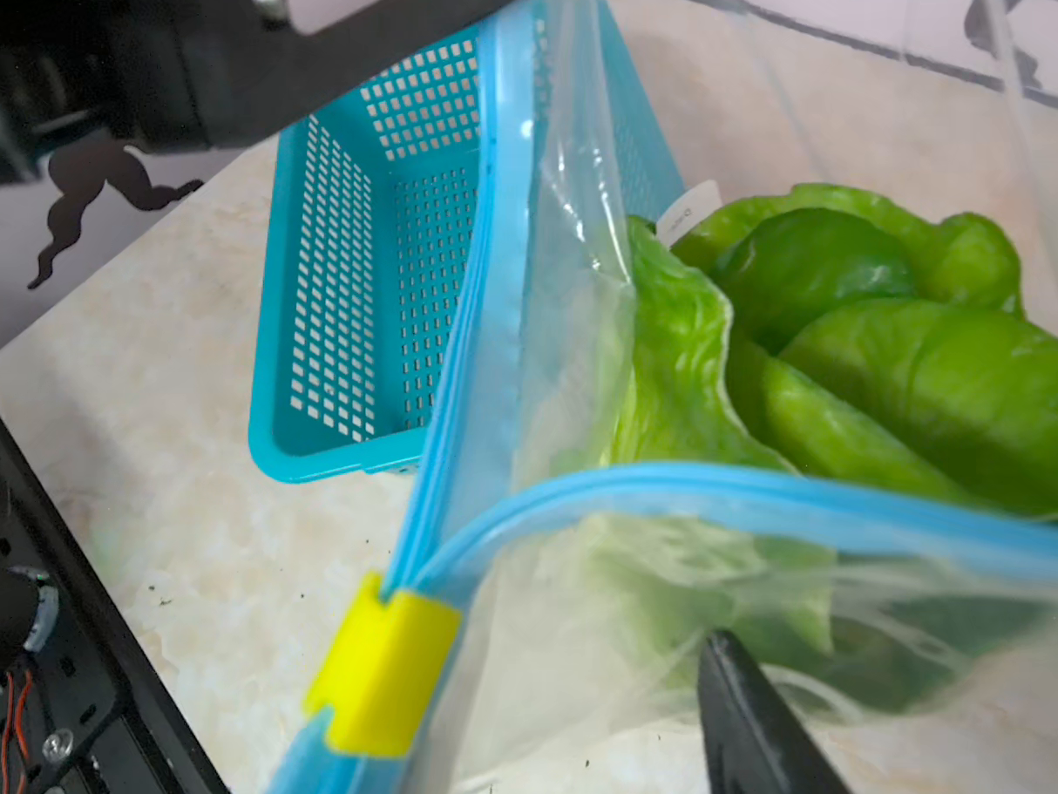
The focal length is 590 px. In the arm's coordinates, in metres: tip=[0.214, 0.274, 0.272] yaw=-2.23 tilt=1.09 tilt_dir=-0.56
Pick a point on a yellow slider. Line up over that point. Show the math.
Yellow slider: at (383, 673)
Where the gripper would land: (640, 738)
Offset right in the image ≈ -0.018 m
Offset up in the image ≈ -0.003 m
Image right, in the arm's axes = (cos(yaw), sin(yaw)) = (cos(-2.23), sin(-2.23)) = (-0.612, -0.790)
Image up, in the arm's axes = (-sin(yaw), cos(yaw)) = (0.790, -0.612)
Move = offset right × image right + offset up × image up = -0.018 × (-0.612, -0.790) + (-0.003) × (0.790, -0.612) = (0.009, 0.016) m
Target = tip + move = (0.214, 0.274) + (0.009, 0.016) = (0.223, 0.290) m
Length of the move = √(0.009² + 0.016²) = 0.018 m
Already lined up (within 0.02 m)? 0.018 < 0.02, so yes
